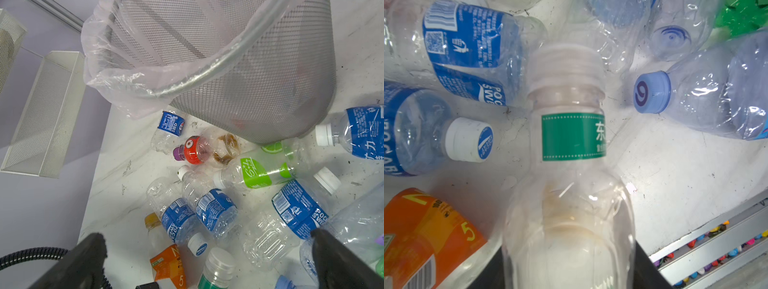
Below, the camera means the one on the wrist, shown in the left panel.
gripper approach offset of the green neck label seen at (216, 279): 11 centimetres
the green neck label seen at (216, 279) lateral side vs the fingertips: Right
